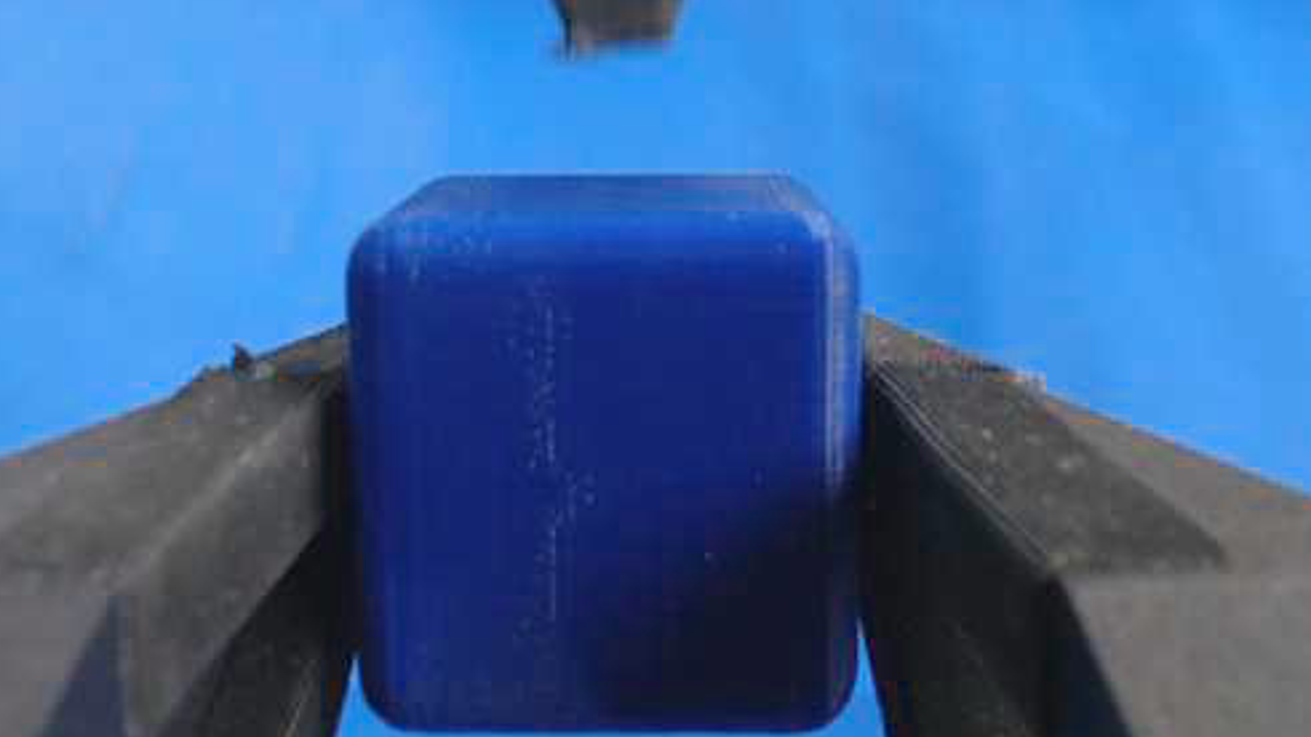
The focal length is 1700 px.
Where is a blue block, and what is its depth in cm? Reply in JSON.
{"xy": [610, 364], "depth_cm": 12.1}
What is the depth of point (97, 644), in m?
0.088
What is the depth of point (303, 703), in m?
0.131
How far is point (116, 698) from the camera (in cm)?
9.0
